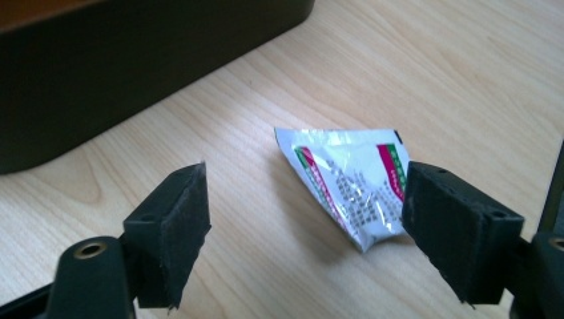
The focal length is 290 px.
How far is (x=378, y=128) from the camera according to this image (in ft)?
0.584

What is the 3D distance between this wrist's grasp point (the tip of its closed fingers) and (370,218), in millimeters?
41

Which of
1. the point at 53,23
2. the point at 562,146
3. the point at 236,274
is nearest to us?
the point at 53,23

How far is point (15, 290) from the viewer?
0.110 m

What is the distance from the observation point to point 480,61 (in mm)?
228

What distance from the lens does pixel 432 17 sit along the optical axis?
24.3 centimetres

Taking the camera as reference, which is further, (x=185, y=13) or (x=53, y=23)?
(x=185, y=13)

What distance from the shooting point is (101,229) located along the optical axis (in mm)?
125

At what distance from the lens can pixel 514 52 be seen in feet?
0.792

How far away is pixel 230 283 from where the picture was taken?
0.124 meters

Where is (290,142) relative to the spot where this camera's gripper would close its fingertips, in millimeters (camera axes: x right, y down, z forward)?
(-4, -15, 35)

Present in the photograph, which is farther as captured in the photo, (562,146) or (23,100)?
(562,146)

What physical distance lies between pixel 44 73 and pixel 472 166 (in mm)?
219

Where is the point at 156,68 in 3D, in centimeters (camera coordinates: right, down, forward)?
(-6.0, -4.4, 13.9)

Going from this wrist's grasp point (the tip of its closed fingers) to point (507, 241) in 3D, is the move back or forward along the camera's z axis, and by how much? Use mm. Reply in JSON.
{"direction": "back", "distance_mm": 50}

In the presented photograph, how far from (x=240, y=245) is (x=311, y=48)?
0.140m

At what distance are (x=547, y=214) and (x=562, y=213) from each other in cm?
1.1

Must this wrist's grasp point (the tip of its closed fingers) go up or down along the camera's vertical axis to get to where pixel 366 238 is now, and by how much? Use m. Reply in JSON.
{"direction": "down", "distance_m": 0.028}

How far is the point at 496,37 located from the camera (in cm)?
24.7

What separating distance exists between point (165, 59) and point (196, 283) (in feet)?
0.343

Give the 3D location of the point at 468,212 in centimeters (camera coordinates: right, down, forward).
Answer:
(4.3, 1.2, 6.6)

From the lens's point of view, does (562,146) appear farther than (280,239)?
Yes

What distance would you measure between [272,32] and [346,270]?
0.495 ft

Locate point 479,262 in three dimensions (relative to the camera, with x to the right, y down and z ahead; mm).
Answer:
(44, 23, 64)

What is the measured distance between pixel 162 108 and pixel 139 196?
0.051 metres

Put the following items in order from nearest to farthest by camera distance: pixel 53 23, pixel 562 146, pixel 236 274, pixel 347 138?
pixel 53 23
pixel 236 274
pixel 347 138
pixel 562 146

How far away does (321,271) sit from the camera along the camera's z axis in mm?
133
